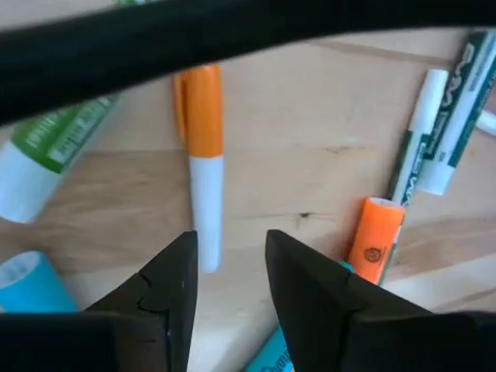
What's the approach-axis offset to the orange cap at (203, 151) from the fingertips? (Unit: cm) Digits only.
1.7

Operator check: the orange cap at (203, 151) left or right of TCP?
left

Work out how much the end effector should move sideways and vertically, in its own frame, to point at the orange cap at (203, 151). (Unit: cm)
1.1 left, 2.8 up

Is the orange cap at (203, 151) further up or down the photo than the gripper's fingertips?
up

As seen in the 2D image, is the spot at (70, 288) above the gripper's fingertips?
no

